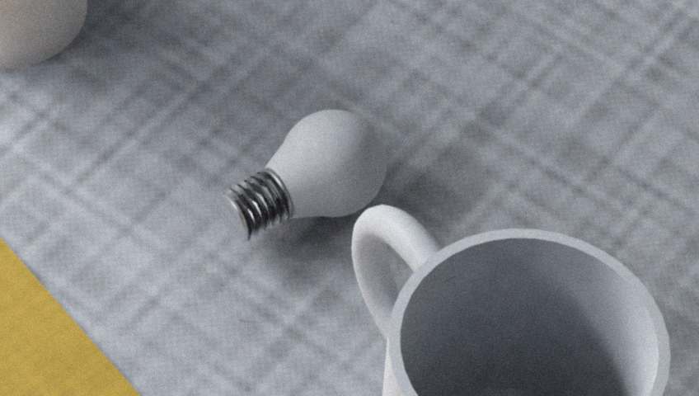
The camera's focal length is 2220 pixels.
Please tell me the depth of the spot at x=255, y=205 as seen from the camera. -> 65.2 cm
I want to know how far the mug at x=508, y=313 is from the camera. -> 60.8 cm
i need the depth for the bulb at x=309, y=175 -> 65.5 cm
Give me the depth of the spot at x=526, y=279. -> 59.5 cm
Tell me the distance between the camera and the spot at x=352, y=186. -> 65.7 cm
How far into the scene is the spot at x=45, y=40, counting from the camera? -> 70.3 cm
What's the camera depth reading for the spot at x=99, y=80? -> 70.7 cm
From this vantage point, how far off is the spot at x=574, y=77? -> 71.5 cm
